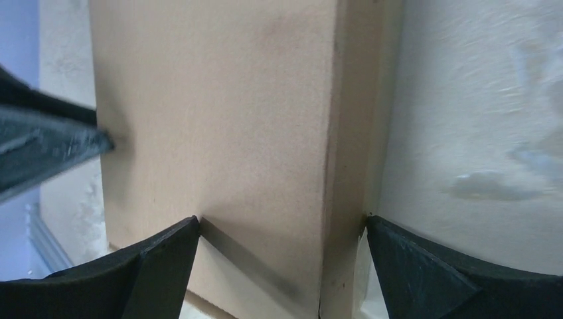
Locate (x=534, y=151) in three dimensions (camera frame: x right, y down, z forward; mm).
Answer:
(103, -5, 119)

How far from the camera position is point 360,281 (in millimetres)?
157

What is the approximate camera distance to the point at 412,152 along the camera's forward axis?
0.479ft

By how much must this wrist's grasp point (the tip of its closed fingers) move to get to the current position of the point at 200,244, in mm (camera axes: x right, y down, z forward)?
(-43, 16, 2)

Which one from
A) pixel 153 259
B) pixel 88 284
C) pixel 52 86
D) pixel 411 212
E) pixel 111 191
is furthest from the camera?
pixel 52 86

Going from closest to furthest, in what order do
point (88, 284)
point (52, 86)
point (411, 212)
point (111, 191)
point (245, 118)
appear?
point (88, 284), point (245, 118), point (411, 212), point (111, 191), point (52, 86)

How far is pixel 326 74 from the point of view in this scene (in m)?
0.099

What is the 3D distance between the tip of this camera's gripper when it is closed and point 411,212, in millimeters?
67

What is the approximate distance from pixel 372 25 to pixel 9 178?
0.658ft

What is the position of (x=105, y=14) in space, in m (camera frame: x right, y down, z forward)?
(-0.113, -0.092, 0.177)

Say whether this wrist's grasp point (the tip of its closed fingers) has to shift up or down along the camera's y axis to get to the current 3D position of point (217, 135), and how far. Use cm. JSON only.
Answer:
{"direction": "up", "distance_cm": 3.9}

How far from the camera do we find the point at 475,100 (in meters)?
0.128

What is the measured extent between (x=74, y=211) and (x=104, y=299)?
0.432 metres

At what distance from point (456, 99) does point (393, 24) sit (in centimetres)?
4.5

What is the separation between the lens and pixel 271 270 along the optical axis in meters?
0.125

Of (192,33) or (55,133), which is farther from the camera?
(55,133)

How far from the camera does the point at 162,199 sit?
164 mm

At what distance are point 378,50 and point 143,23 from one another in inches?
4.90

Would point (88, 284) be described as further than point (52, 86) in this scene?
No

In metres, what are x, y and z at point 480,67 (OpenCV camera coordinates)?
(0.085, -0.042, 0.125)

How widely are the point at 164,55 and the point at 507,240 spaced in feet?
0.615

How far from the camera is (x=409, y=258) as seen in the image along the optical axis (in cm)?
9.3

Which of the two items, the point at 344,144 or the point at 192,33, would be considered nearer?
the point at 344,144

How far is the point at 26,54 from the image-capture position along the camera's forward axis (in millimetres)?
409

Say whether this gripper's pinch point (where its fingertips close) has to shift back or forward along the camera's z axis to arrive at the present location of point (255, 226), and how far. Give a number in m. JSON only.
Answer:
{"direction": "back", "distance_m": 0.022}

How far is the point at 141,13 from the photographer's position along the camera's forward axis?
0.508 ft

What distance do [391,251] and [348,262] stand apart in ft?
0.092
